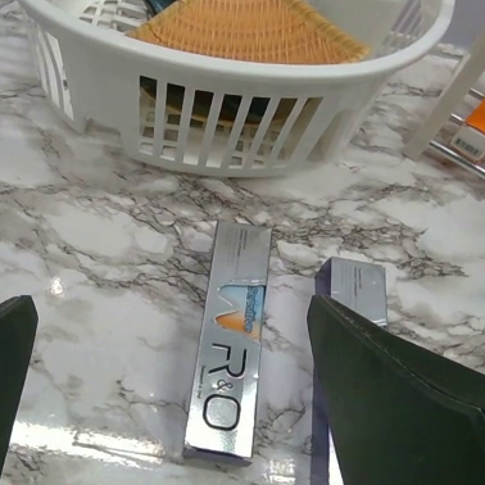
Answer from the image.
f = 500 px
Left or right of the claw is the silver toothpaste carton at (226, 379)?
Right

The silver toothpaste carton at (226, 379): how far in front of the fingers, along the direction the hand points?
About 8 cm

